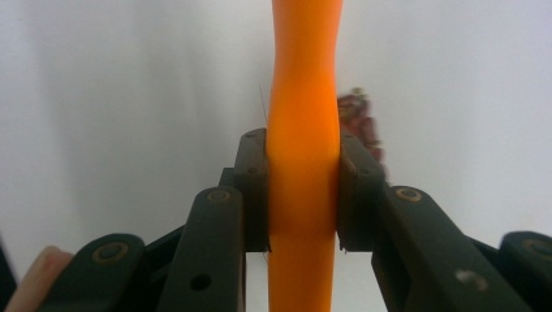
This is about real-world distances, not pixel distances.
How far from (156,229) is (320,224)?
0.433 ft

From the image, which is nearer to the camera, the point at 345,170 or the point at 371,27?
the point at 345,170

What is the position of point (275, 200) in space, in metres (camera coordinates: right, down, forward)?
(0.000, 0.013, 0.080)

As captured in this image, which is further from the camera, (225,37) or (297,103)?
(225,37)

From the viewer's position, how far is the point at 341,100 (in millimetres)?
178

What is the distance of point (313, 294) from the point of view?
86 millimetres

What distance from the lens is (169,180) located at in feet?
0.563

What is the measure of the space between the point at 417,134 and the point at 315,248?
0.147 metres

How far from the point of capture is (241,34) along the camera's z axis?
16.0 centimetres

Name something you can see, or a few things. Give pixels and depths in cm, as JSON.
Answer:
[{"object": "orange handle", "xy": [302, 98], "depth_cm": 7.5}]

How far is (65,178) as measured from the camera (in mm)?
161

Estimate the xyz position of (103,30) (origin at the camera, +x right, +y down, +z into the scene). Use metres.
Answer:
(-0.091, -0.066, 0.148)

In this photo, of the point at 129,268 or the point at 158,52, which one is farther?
the point at 158,52

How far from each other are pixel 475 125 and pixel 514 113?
0.033m

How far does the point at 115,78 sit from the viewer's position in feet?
0.505

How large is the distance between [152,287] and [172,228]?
12.3cm

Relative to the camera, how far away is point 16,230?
16.2 centimetres

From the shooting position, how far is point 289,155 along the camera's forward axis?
77mm
